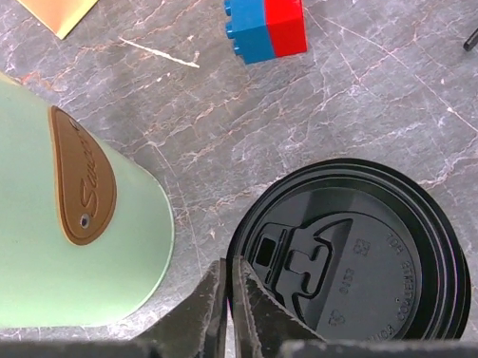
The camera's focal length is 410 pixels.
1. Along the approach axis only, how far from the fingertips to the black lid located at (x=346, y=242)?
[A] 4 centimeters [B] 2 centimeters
B
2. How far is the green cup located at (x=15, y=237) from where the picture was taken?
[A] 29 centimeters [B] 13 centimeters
B
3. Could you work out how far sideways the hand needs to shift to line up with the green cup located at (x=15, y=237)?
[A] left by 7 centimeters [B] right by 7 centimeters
A
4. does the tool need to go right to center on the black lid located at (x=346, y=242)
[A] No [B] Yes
B
